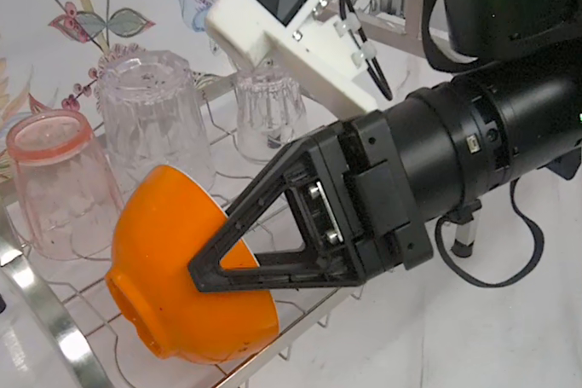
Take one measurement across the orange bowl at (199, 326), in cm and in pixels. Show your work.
Physical span ≈ 9.6 cm
Edges: (132, 194), (229, 361)
Span in the image = √((229 - 132)² + (361 - 194)²) = 193 px
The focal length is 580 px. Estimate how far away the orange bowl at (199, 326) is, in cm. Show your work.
Depth = focal length · physical span / span in the image = 580 · 9.6 / 193 = 28.8 cm
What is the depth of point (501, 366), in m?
0.394
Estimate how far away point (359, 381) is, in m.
0.390
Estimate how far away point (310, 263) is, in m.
0.270
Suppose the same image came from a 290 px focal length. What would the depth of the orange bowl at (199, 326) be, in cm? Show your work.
Depth = focal length · physical span / span in the image = 290 · 9.6 / 193 = 14.4 cm
